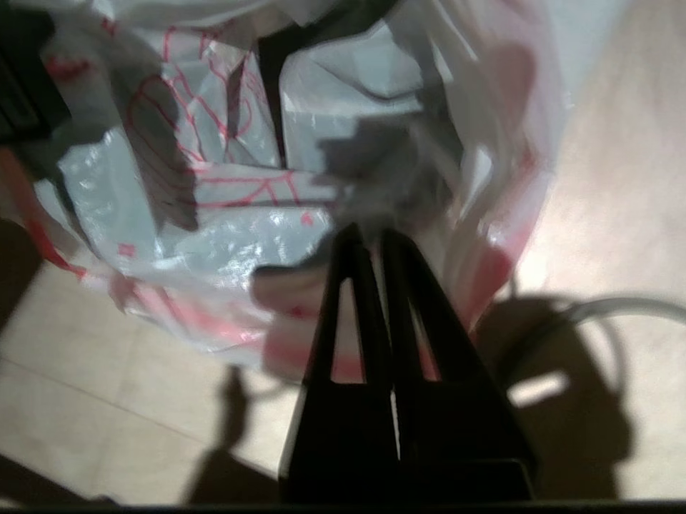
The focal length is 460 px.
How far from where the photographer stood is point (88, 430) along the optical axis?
0.513m

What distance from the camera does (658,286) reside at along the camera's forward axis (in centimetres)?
41.8

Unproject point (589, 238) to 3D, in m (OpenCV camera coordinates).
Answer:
(0.226, -0.018, 0.424)

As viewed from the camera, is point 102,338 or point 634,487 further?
point 102,338

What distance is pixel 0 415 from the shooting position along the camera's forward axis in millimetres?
529

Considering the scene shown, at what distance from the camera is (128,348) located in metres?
0.503

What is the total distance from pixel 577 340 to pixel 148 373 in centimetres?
44.1

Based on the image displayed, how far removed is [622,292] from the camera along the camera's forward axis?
0.423 metres

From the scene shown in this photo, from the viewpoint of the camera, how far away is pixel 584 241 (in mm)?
425

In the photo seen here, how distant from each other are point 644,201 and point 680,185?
0.107ft

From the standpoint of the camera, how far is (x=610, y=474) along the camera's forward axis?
1.424 ft

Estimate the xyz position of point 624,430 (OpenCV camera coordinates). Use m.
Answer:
(0.265, 0.163, 0.430)

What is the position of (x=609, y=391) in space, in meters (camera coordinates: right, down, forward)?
(0.250, 0.126, 0.430)

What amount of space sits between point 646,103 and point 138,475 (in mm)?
632

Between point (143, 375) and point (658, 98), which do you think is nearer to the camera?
point (658, 98)

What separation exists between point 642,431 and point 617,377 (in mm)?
56

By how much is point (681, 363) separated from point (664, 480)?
112 millimetres

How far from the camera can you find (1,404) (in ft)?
1.733

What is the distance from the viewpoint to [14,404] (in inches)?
20.70

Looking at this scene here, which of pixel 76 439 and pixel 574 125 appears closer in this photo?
pixel 574 125

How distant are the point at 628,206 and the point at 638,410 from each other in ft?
0.625
